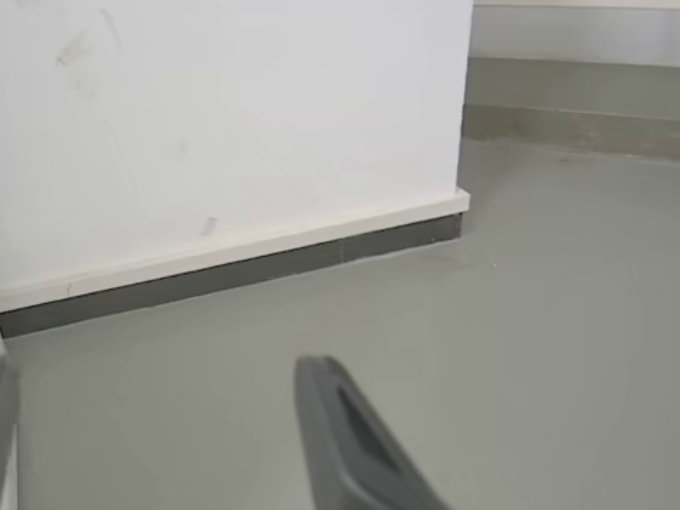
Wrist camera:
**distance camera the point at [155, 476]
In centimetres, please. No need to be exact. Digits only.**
72

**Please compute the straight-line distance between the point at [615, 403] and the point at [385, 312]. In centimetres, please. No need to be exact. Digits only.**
28

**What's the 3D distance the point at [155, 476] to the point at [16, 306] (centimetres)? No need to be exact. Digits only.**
35

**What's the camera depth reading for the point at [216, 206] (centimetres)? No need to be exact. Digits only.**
96

